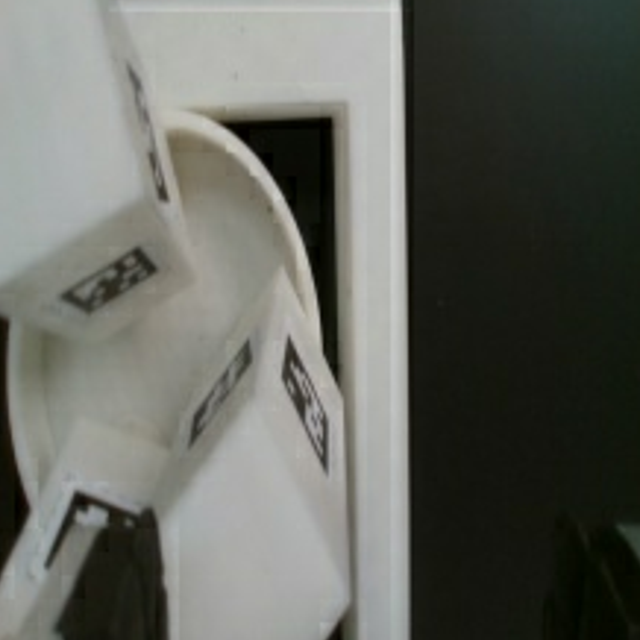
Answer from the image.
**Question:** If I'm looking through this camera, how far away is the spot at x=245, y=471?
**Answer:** about 0.097 metres

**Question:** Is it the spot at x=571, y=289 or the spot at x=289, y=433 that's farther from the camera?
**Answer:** the spot at x=571, y=289

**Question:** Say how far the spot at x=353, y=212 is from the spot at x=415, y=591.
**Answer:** about 0.106 metres

